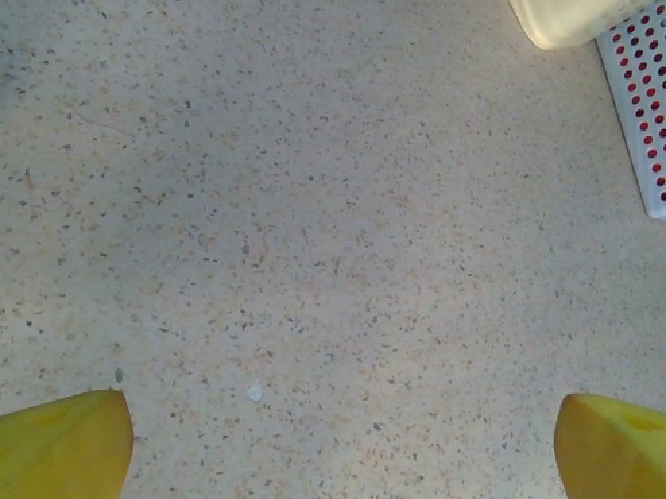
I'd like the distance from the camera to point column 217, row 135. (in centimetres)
Point column 217, row 135 sits about 28.2 centimetres away.
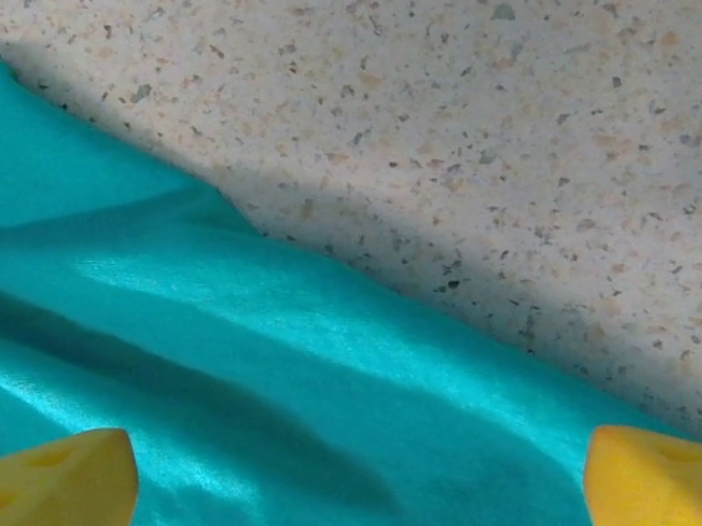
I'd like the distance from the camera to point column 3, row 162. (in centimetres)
Point column 3, row 162 sits about 16.7 centimetres away.
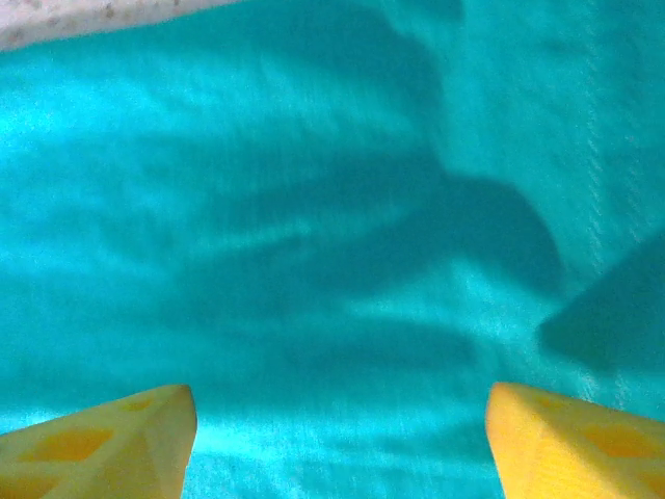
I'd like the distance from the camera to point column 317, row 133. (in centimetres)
Point column 317, row 133 sits about 9.8 centimetres away.
